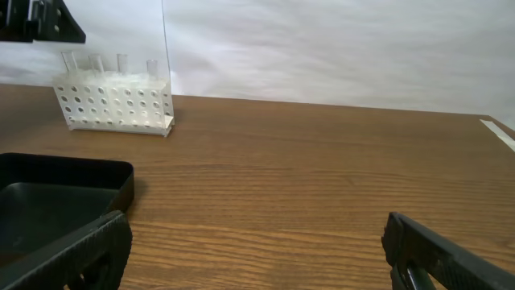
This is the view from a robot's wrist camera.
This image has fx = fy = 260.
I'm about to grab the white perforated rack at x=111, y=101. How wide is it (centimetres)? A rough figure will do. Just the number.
10
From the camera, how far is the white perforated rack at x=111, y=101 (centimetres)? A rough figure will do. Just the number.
43
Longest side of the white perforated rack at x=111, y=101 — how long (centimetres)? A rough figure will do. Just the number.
19
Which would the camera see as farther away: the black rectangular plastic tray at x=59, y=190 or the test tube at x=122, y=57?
test tube
